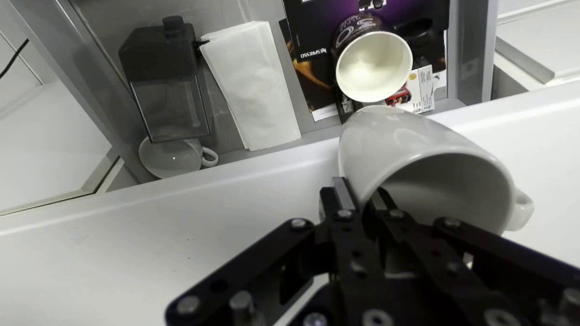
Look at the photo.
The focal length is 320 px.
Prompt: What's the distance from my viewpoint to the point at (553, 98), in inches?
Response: 12.2

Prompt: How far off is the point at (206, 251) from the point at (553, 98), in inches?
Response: 16.7

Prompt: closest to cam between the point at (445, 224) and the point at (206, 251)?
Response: point at (445, 224)

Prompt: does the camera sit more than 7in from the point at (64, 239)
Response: yes

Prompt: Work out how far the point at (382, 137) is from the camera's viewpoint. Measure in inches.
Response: 6.7

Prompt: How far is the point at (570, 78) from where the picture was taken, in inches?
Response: 13.6

